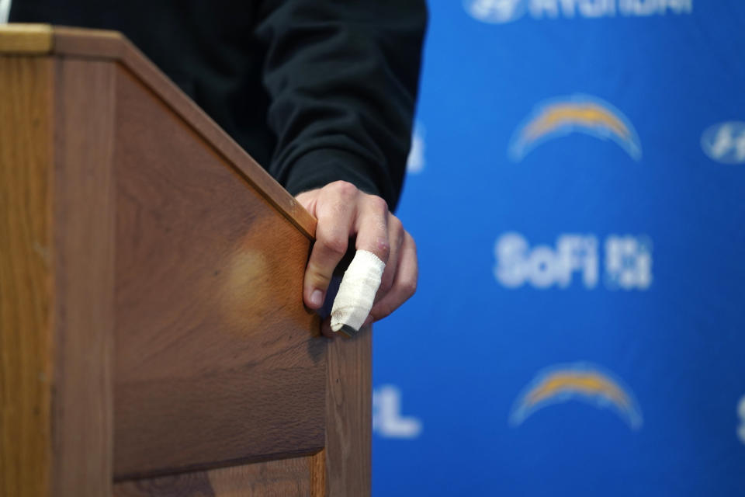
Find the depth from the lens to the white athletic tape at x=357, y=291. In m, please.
0.721 meters or so.
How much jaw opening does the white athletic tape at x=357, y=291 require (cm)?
About 2.1 centimeters across.
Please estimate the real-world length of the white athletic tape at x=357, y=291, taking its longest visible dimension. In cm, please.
I'd put the white athletic tape at x=357, y=291 at 5.0 centimeters.
